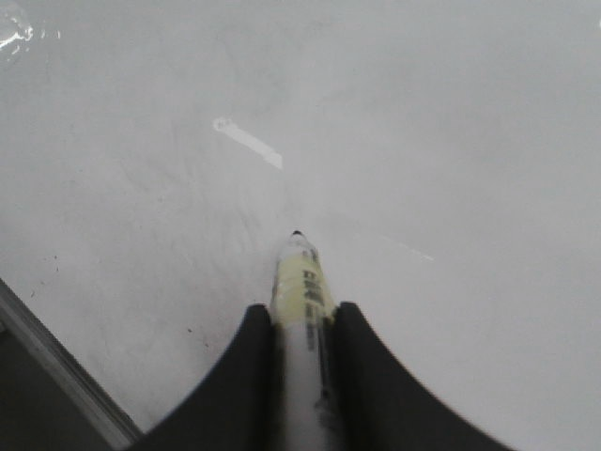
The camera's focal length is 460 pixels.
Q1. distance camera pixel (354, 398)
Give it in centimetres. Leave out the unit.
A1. 7.8

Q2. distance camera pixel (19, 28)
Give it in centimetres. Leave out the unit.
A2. 30.1

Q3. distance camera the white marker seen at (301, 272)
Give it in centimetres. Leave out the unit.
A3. 14.1

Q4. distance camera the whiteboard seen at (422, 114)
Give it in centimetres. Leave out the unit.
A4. 19.1

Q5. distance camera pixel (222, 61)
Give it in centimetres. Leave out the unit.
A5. 23.3

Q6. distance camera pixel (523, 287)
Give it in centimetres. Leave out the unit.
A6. 17.4

